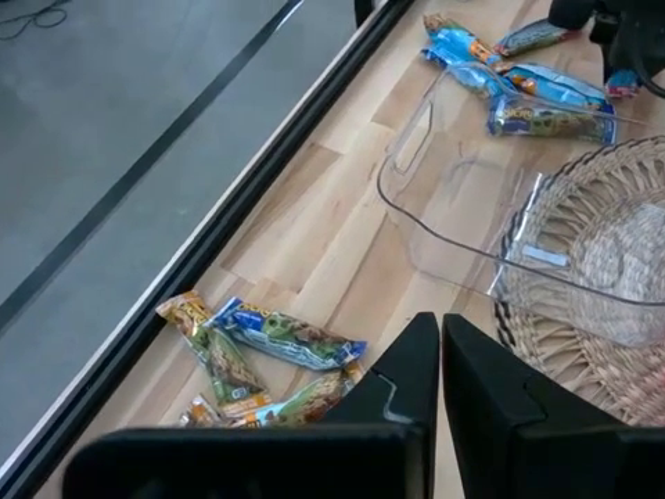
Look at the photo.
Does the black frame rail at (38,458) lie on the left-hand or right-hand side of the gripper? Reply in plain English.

Measured against the claw, the black frame rail at (38,458) lies left.

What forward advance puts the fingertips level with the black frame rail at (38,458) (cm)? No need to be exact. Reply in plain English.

The black frame rail at (38,458) lies ahead of the gripper tips, along the gripper axis, by 17 cm.

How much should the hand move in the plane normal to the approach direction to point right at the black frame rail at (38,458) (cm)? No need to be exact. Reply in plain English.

The alignment correction needed for the black frame rail at (38,458) in the gripper's frame is 29 cm left and 21 cm down.

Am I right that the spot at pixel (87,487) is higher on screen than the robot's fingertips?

No.

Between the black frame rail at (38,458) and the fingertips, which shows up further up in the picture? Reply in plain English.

In the picture, the fingertips appear further up.

